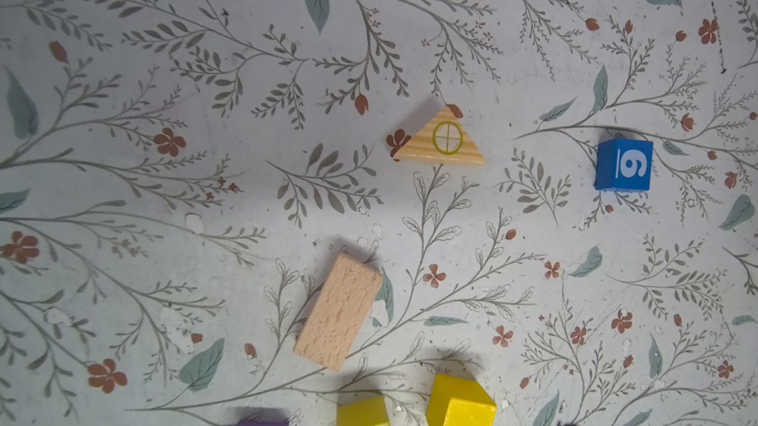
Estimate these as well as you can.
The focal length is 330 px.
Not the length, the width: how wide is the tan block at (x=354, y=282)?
0.029 m.

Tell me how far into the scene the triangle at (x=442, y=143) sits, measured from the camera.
0.195 m.

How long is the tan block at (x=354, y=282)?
0.060 m.

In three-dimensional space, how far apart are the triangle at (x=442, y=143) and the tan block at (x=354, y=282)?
0.092 m.

